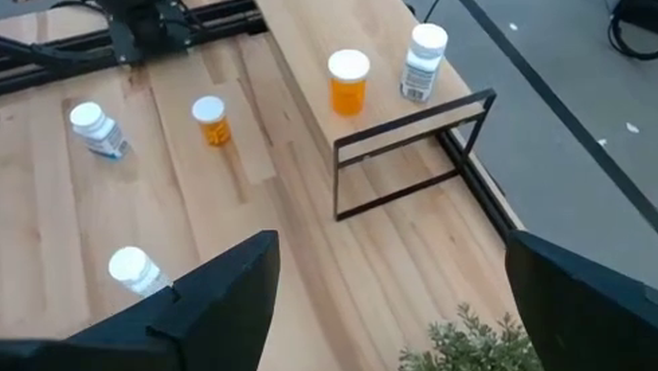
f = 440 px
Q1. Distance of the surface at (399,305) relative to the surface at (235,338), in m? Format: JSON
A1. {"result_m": 0.501}

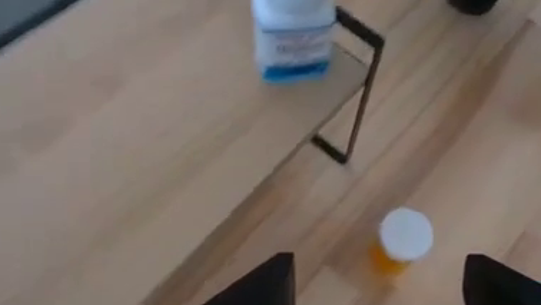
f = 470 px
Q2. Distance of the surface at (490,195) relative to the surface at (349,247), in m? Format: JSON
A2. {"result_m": 0.160}

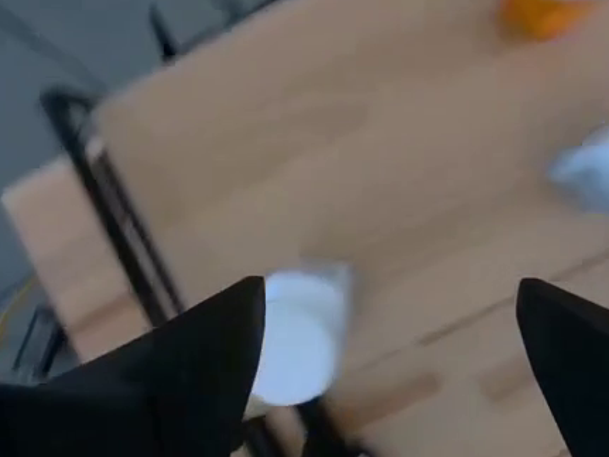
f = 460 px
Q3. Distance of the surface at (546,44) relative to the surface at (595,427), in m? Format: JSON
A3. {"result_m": 0.205}

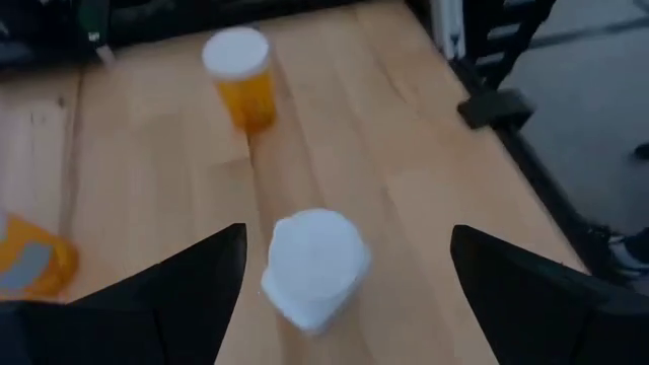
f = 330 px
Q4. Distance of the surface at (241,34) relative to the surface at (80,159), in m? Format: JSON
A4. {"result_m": 0.163}

